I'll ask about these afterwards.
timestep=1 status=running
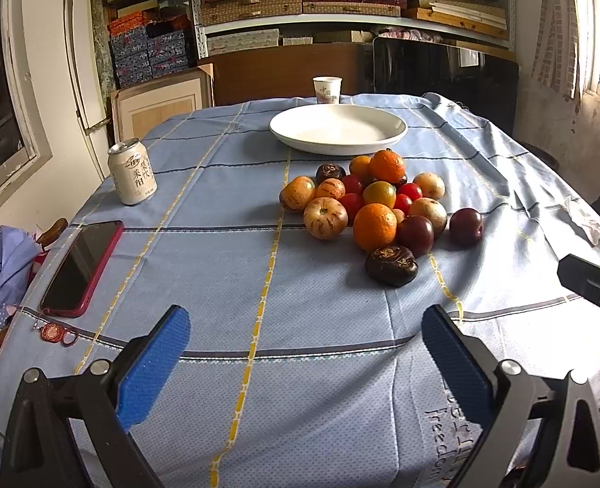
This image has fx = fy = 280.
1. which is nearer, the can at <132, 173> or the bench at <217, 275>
The bench
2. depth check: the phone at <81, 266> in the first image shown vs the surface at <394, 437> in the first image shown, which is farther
The phone at <81, 266> in the first image shown
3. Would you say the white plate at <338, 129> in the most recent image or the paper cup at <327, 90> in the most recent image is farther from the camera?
The paper cup
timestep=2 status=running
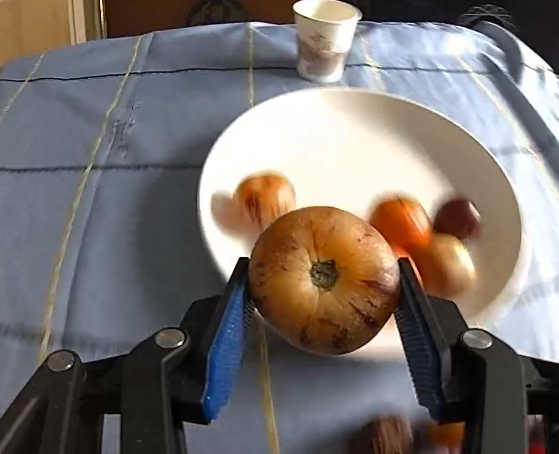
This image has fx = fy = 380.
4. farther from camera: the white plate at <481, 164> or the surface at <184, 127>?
The surface at <184, 127>
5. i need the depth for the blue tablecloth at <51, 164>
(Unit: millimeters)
Around 324 millimeters
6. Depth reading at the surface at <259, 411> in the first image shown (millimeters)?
Around 156 millimeters
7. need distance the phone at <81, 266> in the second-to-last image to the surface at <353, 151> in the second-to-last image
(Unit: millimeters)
Around 419 millimeters
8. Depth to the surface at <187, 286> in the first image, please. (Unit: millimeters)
Around 258 millimeters
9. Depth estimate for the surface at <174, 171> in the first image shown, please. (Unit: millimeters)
Around 458 millimeters
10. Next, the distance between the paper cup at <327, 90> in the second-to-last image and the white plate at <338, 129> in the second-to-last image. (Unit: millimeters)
Around 170 millimeters
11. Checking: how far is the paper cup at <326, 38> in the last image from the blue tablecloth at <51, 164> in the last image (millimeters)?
Around 318 millimeters
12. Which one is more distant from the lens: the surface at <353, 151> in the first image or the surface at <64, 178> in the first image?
The surface at <64, 178> in the first image
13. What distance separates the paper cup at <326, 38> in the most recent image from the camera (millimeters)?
Around 366 millimeters
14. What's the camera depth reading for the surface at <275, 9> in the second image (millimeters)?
Around 1093 millimeters
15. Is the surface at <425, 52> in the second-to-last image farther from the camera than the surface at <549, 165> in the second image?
Yes
